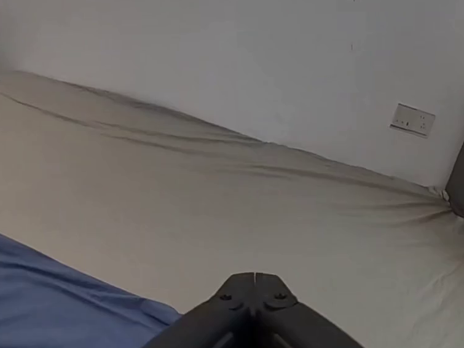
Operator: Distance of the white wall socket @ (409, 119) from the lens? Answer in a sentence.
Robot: The white wall socket @ (409, 119) sits 1319 millimetres from the camera.
